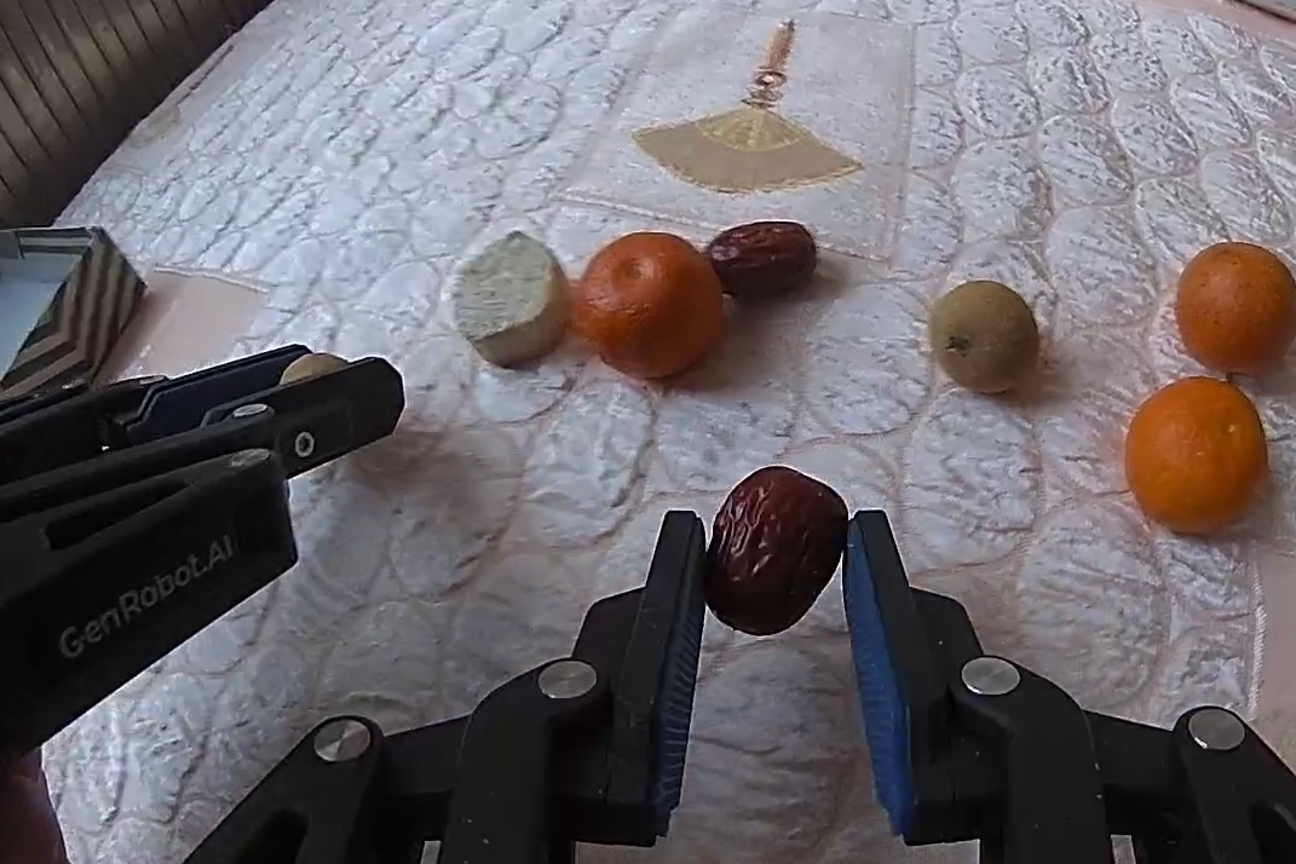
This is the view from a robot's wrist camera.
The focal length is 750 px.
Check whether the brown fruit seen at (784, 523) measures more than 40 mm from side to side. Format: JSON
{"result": false}
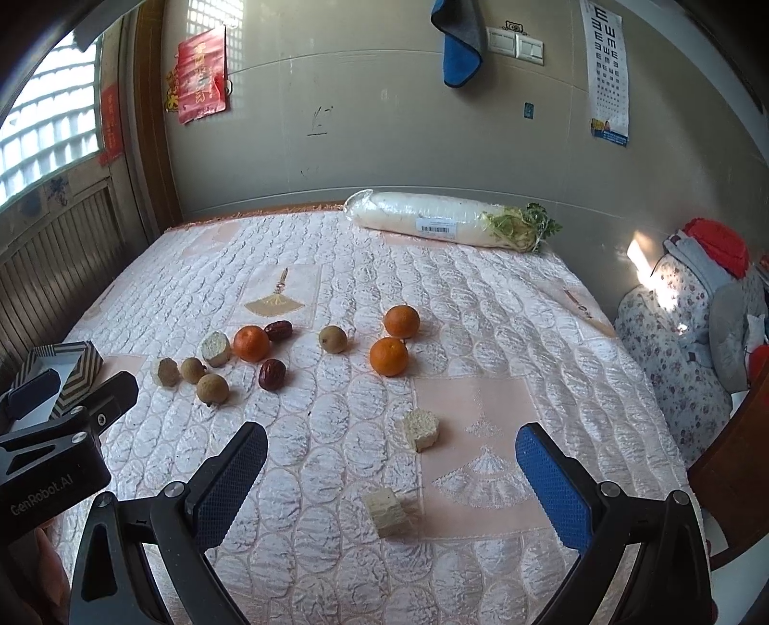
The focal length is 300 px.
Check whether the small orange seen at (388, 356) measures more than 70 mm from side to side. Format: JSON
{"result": false}
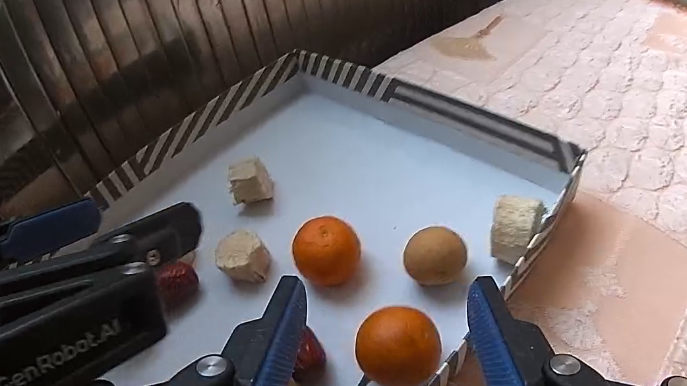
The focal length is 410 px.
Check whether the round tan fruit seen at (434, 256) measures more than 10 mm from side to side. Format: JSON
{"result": true}
